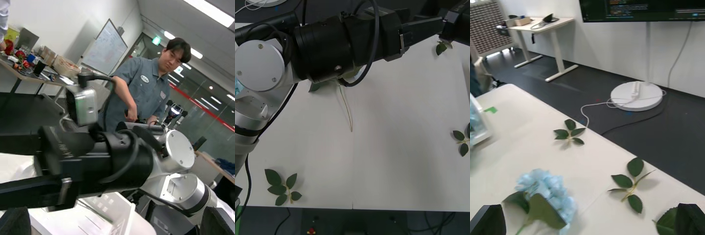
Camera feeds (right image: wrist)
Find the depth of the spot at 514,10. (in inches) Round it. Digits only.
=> 140
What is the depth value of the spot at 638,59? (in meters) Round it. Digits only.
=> 2.19
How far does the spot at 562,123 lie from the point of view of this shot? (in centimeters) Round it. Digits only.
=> 72
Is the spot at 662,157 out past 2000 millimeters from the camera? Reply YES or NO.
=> NO
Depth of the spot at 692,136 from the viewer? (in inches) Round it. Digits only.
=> 61
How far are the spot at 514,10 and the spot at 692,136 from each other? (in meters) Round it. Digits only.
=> 3.69
